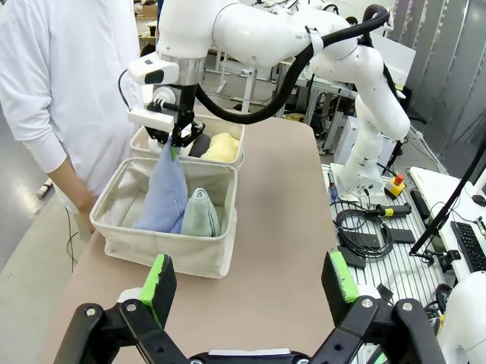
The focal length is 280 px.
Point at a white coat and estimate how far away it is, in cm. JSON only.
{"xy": [61, 84], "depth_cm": 51.2}
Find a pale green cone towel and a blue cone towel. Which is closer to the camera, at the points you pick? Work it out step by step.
Pale green cone towel: at (201, 214), depth ≈ 47.7 cm
Blue cone towel: at (165, 196), depth ≈ 53.6 cm
Compare the depths: 47.7 < 53.6
Closer: pale green cone towel
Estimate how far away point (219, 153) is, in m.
0.724
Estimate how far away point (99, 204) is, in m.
0.534
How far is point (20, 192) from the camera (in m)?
1.686
